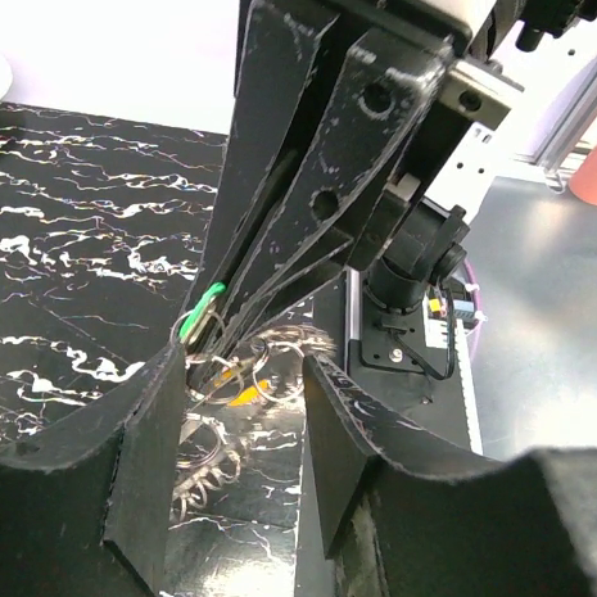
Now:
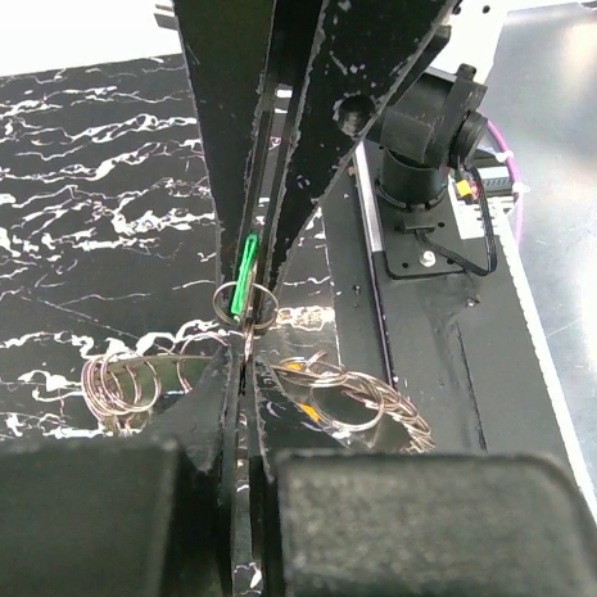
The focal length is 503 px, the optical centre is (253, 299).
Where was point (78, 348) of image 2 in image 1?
[71, 360]
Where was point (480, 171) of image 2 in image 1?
[451, 294]
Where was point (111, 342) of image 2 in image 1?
[103, 361]
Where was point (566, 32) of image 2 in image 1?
[535, 205]
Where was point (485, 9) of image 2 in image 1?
[481, 170]
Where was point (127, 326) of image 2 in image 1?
[121, 351]
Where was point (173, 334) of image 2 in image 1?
hidden
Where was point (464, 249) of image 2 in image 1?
[427, 354]
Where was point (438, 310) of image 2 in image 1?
[397, 401]
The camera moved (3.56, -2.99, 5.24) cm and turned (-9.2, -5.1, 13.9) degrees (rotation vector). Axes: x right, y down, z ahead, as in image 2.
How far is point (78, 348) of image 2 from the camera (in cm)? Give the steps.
In image 1: (71, 360)
Lens distortion: small
Without the rotation = (71, 360) rotated by (9.2, 5.1, -13.9) degrees = (131, 314)
Parallax in x = 131 - 78 = 53 px
Pixels from centre = 131 - 253 = -122 px
Depth = (focal length · move right - pixels from centre · move ahead) / parallax = (503 · 3.56 - (-122) · 5.24) / 53 = (1790.68 - (-639.28)) / 53 = 2429.96 / 53 = 45.8 cm
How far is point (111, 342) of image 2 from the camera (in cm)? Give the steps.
In image 1: (103, 361)
Lens distortion: small
Without the rotation = (103, 361) rotated by (9.2, 5.1, -13.9) degrees = (161, 308)
Parallax in x = 161 - 111 = 50 px
Pixels from centre = 161 - 253 = -92 px
Depth = (focal length · move right - pixels from centre · move ahead) / parallax = (503 · 3.56 - (-92) · 5.24) / 50 = (1790.68 - (-482.08)) / 50 = 2272.76 / 50 = 45.5 cm
